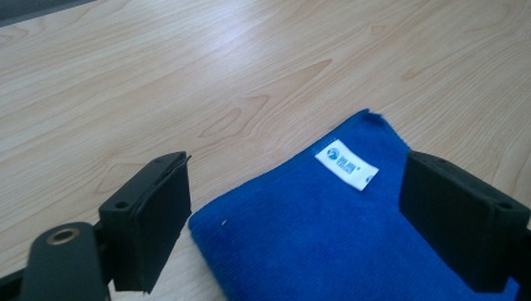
Q1. Please tell me the depth of the blue microfibre cloth at pixel column 303, row 238 as seen from the camera. A rough figure will do.
A1. Maybe 15 cm.

Q2. Roughly how long would you say the white tag at pixel column 351, row 168 is? A rough figure will do.
A2. 3 cm, roughly.

Q3. Along the viewing direction, how far away is the white tag at pixel column 351, row 168? A rough figure will do.
A3. That's 17 cm.

Q4. Give me the direct distance from the blue microfibre cloth at pixel column 303, row 238 to the white tag at pixel column 351, row 168. A rough figure will do.
A4. About 6 cm.

